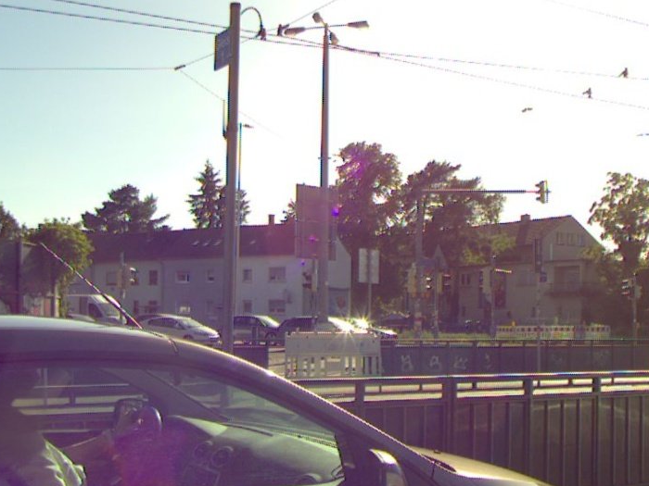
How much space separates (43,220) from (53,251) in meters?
1.00

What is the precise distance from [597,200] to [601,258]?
472cm

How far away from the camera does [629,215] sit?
76510 millimetres

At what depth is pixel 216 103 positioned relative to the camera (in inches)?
194

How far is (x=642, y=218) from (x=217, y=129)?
76645 mm

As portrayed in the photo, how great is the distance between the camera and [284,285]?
78.4 metres

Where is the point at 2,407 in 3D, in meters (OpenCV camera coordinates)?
(-1.08, 0.53, 2.95)

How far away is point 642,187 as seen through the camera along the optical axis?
75980mm

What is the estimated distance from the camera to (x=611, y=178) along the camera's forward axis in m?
77.8

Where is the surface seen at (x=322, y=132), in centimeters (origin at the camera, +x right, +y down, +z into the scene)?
(-17, -401, 3537)

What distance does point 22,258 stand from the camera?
2979 cm

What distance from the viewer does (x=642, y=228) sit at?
7848 cm

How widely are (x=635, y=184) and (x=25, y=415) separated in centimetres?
7741

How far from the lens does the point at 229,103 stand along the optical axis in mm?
5142

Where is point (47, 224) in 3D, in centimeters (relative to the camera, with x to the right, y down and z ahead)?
(-910, -59, 2942)

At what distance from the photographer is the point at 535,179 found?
126ft
